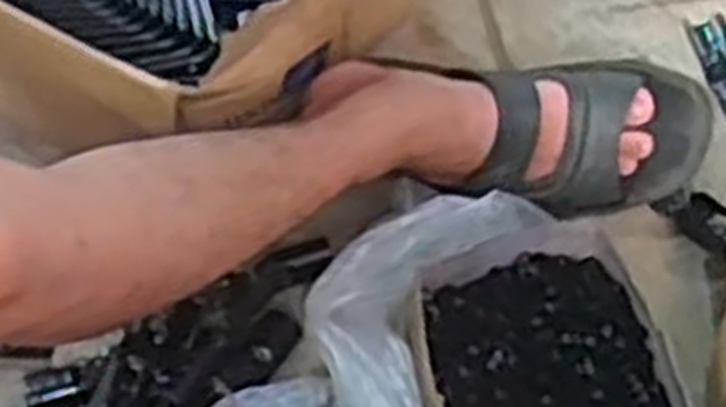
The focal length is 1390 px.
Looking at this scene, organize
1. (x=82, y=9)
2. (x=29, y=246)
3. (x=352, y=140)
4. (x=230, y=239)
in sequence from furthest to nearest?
(x=82, y=9) > (x=352, y=140) > (x=230, y=239) > (x=29, y=246)

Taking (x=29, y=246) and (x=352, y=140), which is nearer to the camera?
(x=29, y=246)

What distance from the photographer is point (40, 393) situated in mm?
919

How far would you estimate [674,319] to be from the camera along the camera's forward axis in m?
0.994

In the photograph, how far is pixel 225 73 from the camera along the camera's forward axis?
0.946 m

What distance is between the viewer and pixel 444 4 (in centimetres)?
114.1

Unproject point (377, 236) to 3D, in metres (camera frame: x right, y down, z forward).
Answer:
(0.010, 0.021, 0.913)

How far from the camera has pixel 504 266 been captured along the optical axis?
915 mm

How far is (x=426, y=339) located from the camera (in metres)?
0.861

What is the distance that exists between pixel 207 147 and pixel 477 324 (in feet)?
0.726

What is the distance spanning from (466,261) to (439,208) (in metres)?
0.039

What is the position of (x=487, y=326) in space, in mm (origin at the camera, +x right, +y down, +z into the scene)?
(82, 81, 907)

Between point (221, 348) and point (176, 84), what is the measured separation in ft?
0.582

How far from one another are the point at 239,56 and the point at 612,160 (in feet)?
0.876

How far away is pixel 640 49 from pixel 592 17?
0.049m

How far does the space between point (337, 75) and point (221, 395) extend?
9.41 inches

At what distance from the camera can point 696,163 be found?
3.238 feet

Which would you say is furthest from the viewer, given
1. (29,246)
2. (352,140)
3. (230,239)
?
(352,140)

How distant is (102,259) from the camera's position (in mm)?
690

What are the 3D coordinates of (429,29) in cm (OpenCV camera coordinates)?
(5.5, -14.1, 113.3)

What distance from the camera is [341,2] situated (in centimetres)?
100.1

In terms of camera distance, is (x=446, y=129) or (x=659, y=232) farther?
(x=659, y=232)
